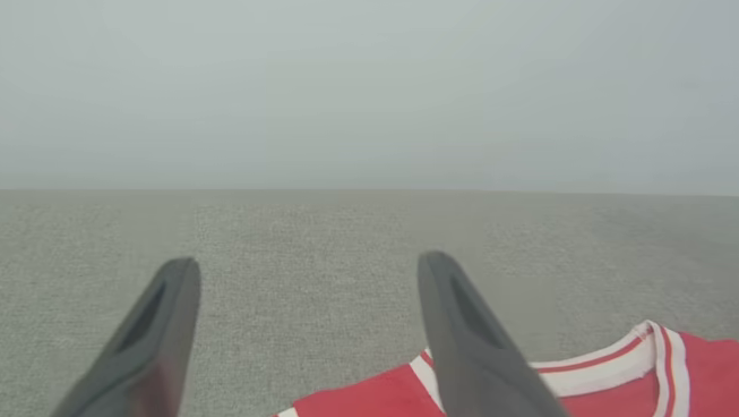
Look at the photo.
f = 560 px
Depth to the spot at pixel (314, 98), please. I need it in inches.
24.6 inches
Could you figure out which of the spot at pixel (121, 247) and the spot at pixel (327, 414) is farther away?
the spot at pixel (121, 247)
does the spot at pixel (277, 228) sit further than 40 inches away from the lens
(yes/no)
no
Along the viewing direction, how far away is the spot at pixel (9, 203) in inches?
16.9 inches
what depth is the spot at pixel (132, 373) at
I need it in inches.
2.9 inches
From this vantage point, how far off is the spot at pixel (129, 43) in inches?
22.1 inches
